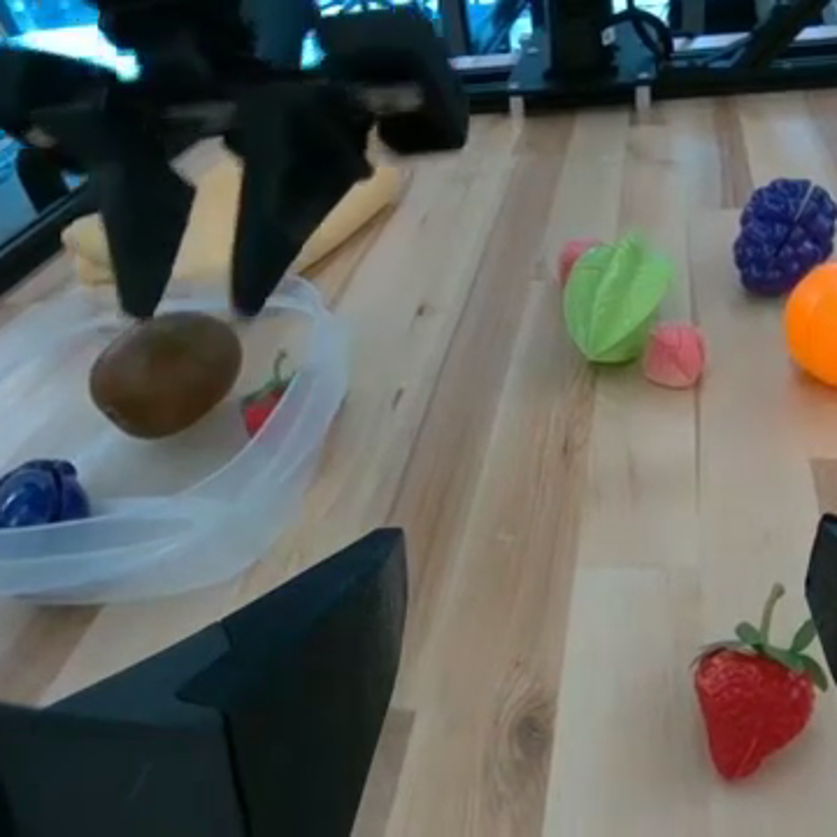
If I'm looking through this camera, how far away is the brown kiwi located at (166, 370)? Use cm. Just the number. 31.7
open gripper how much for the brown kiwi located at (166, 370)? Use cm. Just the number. 6.3
